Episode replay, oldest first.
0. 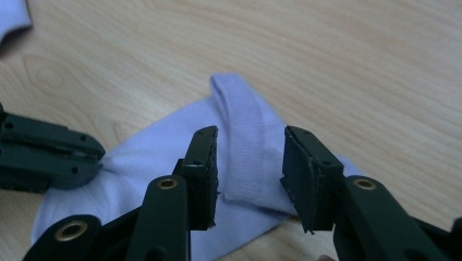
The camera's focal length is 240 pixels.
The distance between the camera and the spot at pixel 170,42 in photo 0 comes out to 170 millimeters.
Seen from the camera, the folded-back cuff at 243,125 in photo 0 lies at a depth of 111 millimeters.
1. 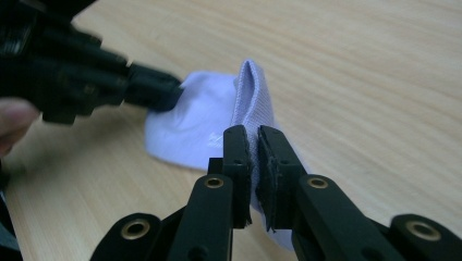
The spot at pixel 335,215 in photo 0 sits 71 millimeters from the camera.
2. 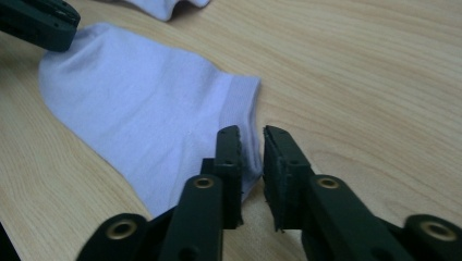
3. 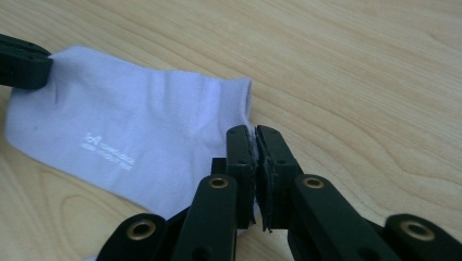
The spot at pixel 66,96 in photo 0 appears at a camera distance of 152 millimeters.
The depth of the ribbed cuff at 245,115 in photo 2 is 115 millimeters.
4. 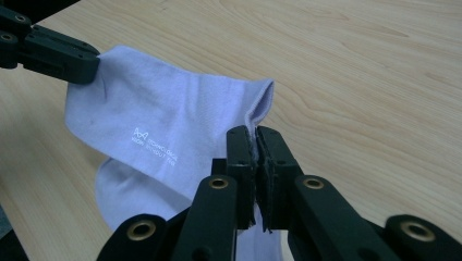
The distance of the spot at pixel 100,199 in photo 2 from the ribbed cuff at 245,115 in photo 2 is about 87 millimeters.
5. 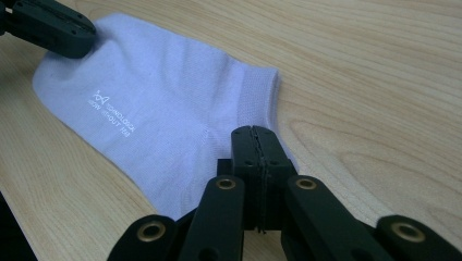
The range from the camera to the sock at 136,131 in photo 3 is 142 millimeters.
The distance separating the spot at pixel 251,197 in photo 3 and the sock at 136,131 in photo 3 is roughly 92 millimeters.
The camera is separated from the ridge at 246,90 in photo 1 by 130 millimeters.
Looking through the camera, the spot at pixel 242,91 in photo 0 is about 125 millimeters away.
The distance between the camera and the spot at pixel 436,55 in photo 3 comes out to 156 millimeters.
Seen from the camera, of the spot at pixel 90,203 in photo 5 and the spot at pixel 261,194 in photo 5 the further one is the spot at pixel 90,203 in photo 5.
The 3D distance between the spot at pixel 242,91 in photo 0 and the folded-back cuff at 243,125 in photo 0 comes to 23 millimeters.
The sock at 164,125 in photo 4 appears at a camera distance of 170 millimeters.
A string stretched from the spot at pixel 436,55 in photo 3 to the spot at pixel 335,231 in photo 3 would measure 170 millimeters.
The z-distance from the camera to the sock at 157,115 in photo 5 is 128 millimeters.
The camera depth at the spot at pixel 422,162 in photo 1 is 129 millimeters.
